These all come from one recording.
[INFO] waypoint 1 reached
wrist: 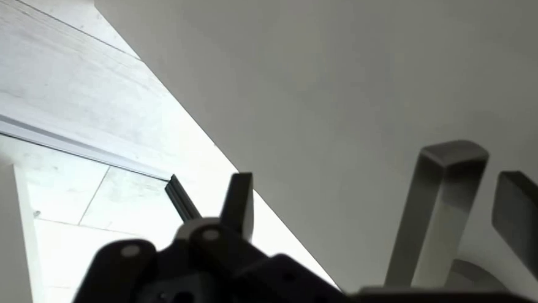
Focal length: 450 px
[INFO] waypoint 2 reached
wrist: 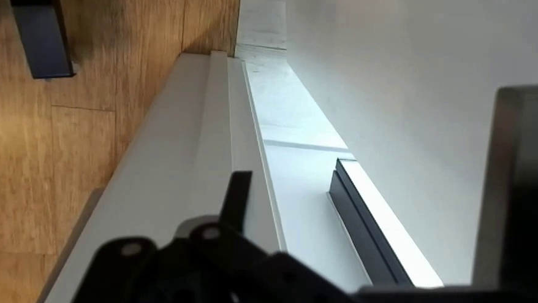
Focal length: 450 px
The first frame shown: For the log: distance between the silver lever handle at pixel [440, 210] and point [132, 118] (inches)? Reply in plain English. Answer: Measured point to point, the silver lever handle at pixel [440, 210] and point [132, 118] are 44.3in apart.
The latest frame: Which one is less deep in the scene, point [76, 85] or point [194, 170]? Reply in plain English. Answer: Of point [76, 85] and point [194, 170], the lower depth value goes to point [194, 170].
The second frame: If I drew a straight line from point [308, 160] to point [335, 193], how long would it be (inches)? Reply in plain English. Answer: The direct distance between point [308, 160] and point [335, 193] works out to 9.7in.
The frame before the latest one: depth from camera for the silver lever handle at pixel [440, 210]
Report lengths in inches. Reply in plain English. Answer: The depth of the silver lever handle at pixel [440, 210] is 5.8in.
